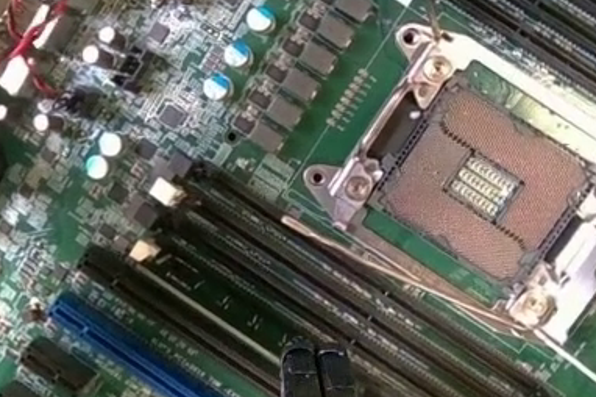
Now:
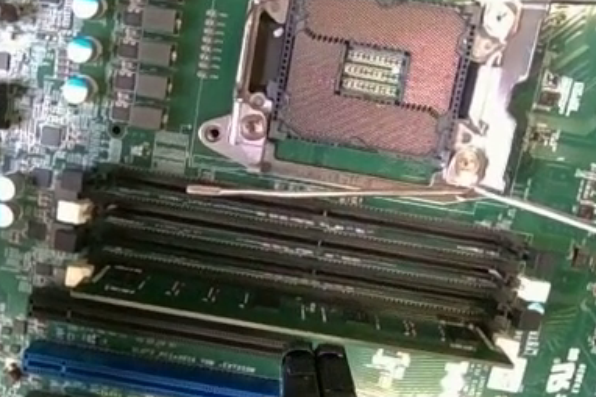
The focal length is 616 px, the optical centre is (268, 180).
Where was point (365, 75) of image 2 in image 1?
[475, 186]
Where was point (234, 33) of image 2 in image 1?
[376, 99]
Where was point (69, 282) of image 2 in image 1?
[135, 254]
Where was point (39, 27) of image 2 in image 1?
[207, 19]
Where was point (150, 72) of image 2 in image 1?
[286, 100]
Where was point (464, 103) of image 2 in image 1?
[554, 249]
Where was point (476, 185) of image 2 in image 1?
[536, 327]
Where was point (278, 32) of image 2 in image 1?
[415, 114]
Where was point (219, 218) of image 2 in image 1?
[288, 254]
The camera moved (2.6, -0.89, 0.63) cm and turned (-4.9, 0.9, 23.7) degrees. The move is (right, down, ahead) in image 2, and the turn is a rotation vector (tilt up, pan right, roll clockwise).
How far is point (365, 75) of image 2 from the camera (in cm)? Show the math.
Same point in image 1: (475, 186)
Lens distortion: small
With the camera's turn undone = (475, 186) rotated by (4.9, -0.9, -23.7) degrees = (440, 53)
Disparity in x = 440 − 365 = 75 px
Pixels from centre = 440 − 268 = 172 px
Depth = (focal length × move right − pixels from centre × move ahead) / disparity = (616 × 2.6 − 172 × 0.63) / 75 = (1601.6 − 108.36) / 75 = 1493.24 / 75 = 19.9 cm
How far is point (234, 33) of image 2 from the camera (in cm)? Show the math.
Same point in image 1: (376, 99)
Lens distortion: small
With the camera's turn undone = (376, 99) rotated by (4.9, -0.9, -23.7) degrees = (315, 11)
Disparity in x = 315 − 234 = 81 px
Pixels from centre = 315 − 268 = 47 px
Depth = (focal length × move right − pixels from centre × move ahead) / disparity = (616 × 2.6 − 47 × 0.63) / 81 = (1601.6 − 29.61) / 81 = 1571.99 / 81 = 19.4 cm
